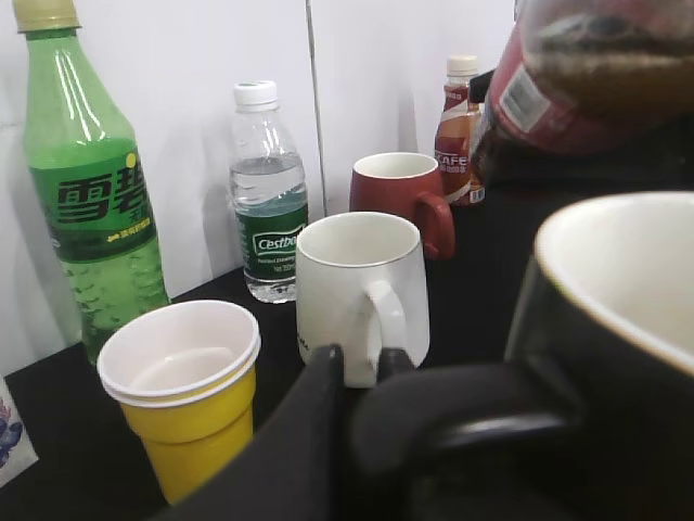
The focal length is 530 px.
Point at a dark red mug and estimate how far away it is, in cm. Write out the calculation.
Position in the image: (401, 197)
Opposite edges: (349, 205), (449, 205)
Size in the image = 449 − 349 = 100 px
Real size ≈ 9.2 cm
Depth = focal length × real size / size in the image = 530 × 9.2 / 100 = 48.8 cm
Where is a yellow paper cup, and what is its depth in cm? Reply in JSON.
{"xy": [190, 401], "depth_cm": 22.4}
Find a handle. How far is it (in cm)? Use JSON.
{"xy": [467, 429], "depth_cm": 7.0}
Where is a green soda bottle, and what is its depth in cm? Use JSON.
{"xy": [87, 185], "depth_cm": 29.8}
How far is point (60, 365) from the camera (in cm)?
37.3
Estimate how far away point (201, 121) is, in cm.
43.3
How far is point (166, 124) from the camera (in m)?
0.411
